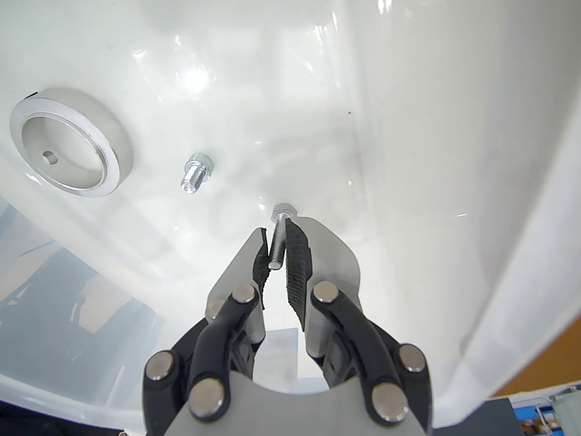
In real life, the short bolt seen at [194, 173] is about 2.1 centimetres long.
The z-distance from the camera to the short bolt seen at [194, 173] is 12.0 centimetres.
